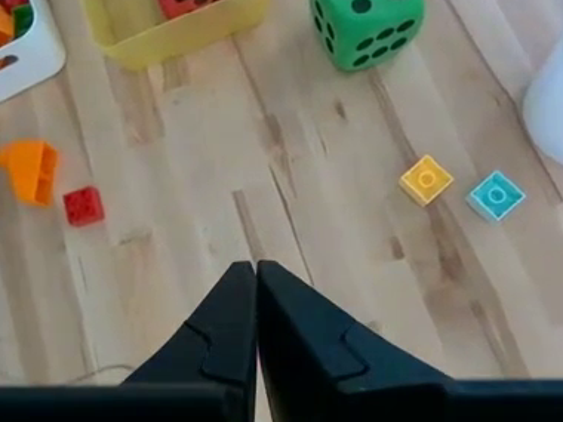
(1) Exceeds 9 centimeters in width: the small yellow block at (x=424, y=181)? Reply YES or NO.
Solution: NO
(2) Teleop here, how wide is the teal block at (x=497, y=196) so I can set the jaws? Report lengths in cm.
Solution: 3.9 centimeters
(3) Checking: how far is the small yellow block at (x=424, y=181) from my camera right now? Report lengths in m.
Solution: 0.429 meters
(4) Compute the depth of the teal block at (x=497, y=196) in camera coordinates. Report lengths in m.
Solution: 0.414 meters
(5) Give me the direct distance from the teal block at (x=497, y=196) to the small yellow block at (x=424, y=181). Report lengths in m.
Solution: 0.060 meters
